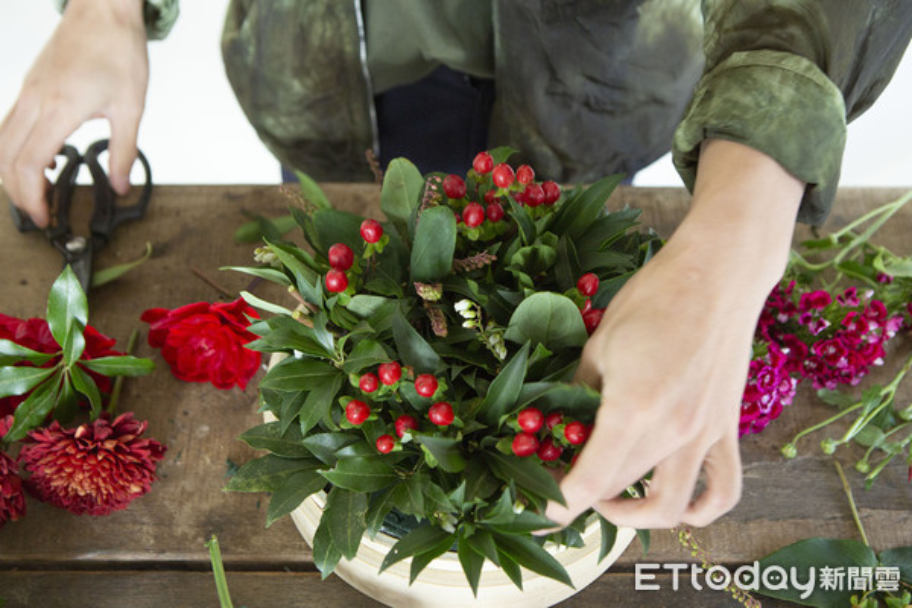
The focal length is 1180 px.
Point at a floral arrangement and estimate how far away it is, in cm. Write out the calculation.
Position in the image: (438, 362)
Edges: (326, 575), (532, 171)
Span in the image = sqrt((532 - 326)**2 + (575 - 171)**2) = 453 px
True span ~ 24.9 cm
Distance from the camera = focal length * true span / span in the image = 1180 * 24.9 / 453 = 64.9 cm
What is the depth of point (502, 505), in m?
0.611
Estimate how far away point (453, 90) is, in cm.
107.3
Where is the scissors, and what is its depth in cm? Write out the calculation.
Position in the image: (99, 213)
Edges: (64, 265), (107, 140)
Span in the image = sqrt((107 - 64)**2 + (265 - 140)**2) = 132 px
True span ~ 10.1 cm
Distance from the camera = focal length * true span / span in the image = 1180 * 10.1 / 132 = 90.3 cm
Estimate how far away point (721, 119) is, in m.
0.657
